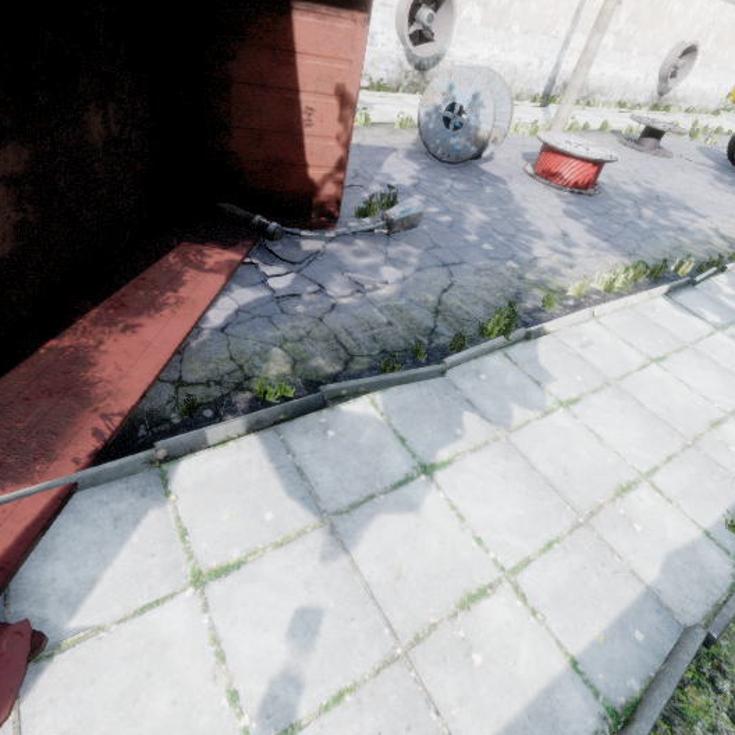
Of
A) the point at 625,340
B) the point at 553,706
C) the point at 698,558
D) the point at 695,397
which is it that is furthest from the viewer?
the point at 625,340

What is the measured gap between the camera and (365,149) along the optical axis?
1051cm

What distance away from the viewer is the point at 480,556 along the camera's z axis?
358 centimetres

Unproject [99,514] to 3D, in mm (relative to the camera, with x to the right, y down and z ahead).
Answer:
(-1897, 1027, 3197)

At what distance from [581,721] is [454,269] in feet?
17.9

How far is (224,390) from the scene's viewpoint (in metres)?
4.28

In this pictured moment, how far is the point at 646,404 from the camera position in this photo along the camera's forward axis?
5.35m

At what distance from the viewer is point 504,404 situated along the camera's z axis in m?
4.88

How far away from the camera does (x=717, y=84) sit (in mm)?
27478

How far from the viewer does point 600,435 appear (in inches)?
190

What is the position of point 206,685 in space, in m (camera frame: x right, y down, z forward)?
(-0.93, 1.83, 2.69)

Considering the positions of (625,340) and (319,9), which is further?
(625,340)

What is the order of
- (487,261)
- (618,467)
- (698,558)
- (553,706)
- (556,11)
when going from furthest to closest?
(556,11) → (487,261) → (618,467) → (698,558) → (553,706)

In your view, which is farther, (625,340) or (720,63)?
(720,63)

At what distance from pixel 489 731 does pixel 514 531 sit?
1375 mm

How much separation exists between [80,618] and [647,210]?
13169 mm

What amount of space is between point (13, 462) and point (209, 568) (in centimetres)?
165

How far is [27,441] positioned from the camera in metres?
3.39

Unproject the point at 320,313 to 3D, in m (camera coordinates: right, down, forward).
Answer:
(-0.57, -0.68, 5.44)

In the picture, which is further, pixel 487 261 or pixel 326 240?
pixel 487 261

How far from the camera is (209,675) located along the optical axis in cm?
272

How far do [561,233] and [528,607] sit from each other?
24.8ft

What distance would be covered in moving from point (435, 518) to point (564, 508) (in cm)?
123
